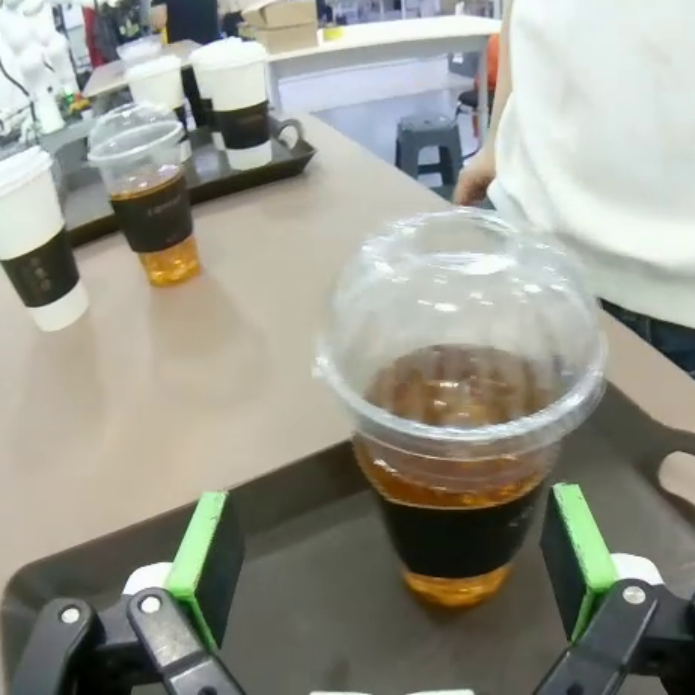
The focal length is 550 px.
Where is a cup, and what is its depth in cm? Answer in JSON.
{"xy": [462, 409], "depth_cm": 15.1}
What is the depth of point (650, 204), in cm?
44.5
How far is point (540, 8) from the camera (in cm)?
42.9
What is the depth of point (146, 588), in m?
0.090
